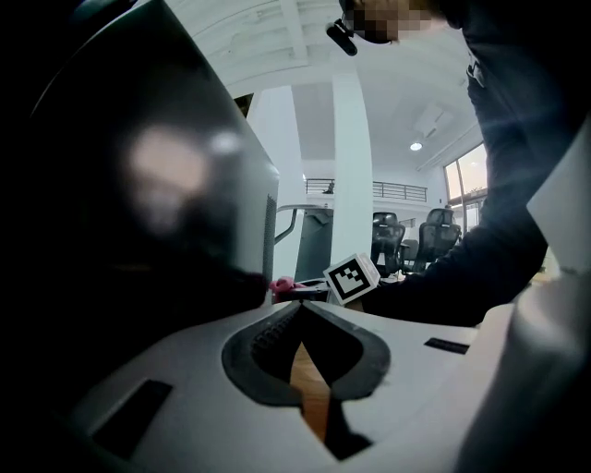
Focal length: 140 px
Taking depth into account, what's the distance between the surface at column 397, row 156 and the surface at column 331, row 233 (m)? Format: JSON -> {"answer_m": 7.01}
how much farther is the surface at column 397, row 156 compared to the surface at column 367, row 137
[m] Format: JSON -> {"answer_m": 4.57}
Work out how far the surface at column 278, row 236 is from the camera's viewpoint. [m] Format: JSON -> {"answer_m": 1.32}
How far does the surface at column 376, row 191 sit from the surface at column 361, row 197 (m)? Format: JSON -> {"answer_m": 6.77}
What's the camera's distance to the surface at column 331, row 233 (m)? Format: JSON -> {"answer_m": 1.23}
